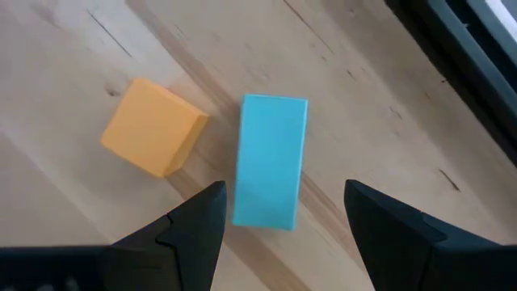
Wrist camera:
Supposing the image were spun a quarter turn twice, would the orange block at 157,124 lie to the right or left of the teal block at 273,114?
A. right
B. left
A. right

Between the claim that the teal block at 273,114 is further left than the orange block at 157,124 and the claim that the orange block at 157,124 is further left than the teal block at 273,114, which is mistaken, the second claim or the first claim?
A. the first claim
B. the second claim
A. the first claim

